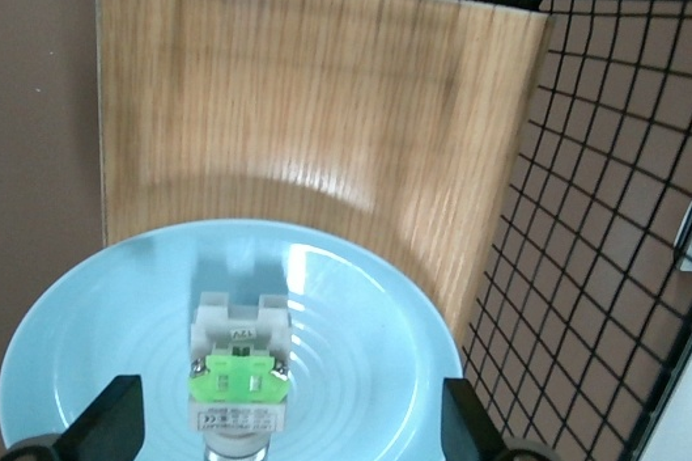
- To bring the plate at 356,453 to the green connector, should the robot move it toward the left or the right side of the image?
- Left
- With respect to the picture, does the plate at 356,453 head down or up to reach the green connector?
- Up
